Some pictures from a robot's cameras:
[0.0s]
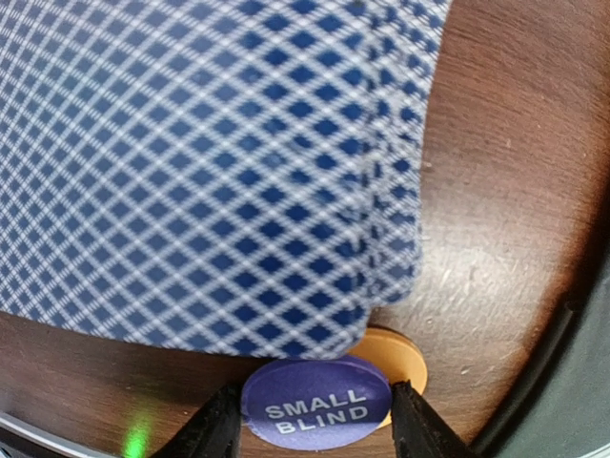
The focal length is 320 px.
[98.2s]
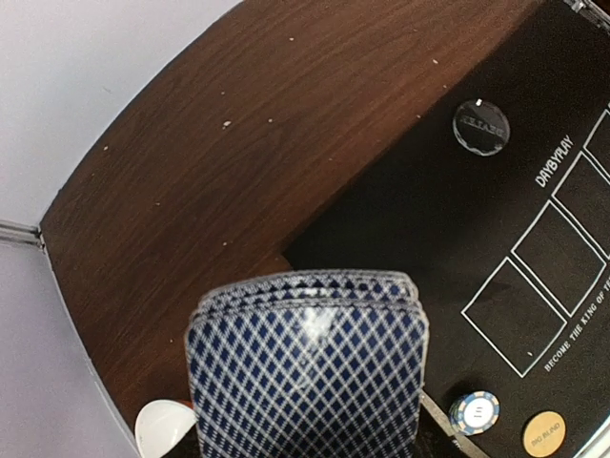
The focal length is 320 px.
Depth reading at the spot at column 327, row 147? 32.0cm
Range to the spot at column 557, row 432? 21.5cm
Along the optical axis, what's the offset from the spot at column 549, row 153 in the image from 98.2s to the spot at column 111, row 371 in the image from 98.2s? 7.9cm
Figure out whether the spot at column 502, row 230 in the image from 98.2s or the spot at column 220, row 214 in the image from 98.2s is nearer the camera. the spot at column 502, row 230 in the image from 98.2s
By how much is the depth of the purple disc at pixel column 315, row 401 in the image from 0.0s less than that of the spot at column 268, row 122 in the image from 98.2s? 25.4cm
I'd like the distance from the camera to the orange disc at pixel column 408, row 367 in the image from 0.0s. 8.9cm
